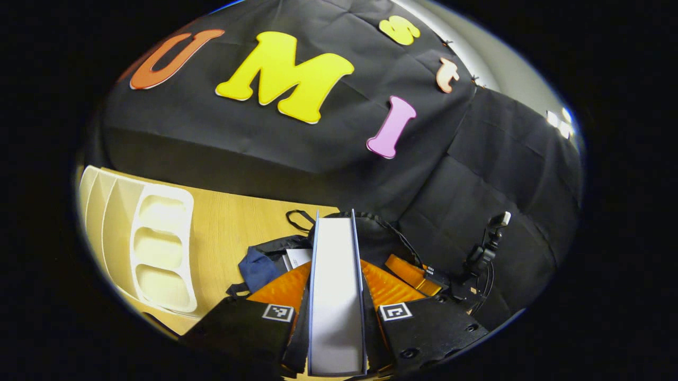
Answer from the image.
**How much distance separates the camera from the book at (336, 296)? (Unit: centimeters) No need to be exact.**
Approx. 9 cm.

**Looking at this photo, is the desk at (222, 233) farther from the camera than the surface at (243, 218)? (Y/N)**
N.

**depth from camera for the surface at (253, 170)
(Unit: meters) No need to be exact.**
Approx. 0.49 m.

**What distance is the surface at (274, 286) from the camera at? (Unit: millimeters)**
Approx. 92 mm.

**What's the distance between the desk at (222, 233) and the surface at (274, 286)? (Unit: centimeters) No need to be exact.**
Approx. 40 cm.

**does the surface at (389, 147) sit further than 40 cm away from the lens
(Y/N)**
Y.

